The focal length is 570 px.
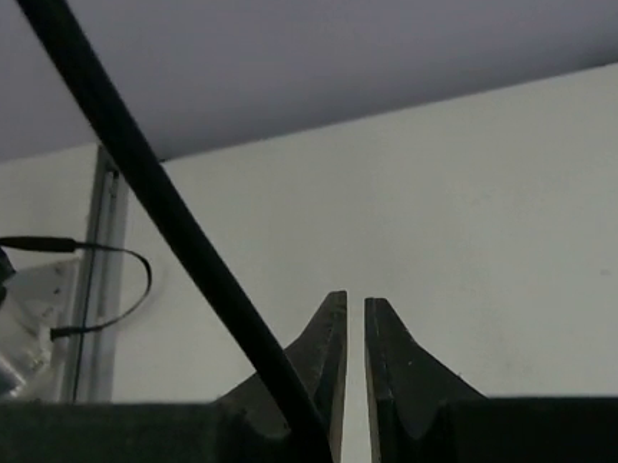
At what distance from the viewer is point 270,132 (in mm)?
748

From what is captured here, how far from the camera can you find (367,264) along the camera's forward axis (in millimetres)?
547

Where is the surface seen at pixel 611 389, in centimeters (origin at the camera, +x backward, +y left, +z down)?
(-42.4, -23.8, 12.5)

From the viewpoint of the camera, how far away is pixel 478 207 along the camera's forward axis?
0.573 m

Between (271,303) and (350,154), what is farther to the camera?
(350,154)

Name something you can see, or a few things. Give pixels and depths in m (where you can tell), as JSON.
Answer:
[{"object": "thin black cable", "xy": [111, 109]}, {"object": "metal rail", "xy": [98, 274], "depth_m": 0.595}]

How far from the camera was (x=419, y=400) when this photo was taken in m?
0.079

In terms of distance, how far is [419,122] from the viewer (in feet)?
2.231

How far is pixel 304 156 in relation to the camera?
66.9 centimetres

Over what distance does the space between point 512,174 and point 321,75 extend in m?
0.264

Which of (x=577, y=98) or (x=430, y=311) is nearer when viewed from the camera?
(x=430, y=311)

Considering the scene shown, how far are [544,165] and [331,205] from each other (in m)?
0.237

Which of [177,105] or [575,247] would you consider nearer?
[575,247]

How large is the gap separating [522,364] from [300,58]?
17.03 inches

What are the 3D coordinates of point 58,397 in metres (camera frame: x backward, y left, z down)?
(-0.501, 0.212, 0.141)

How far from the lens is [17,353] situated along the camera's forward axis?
1.625ft

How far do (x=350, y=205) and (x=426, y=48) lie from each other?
242 millimetres

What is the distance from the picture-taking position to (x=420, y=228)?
1.861ft
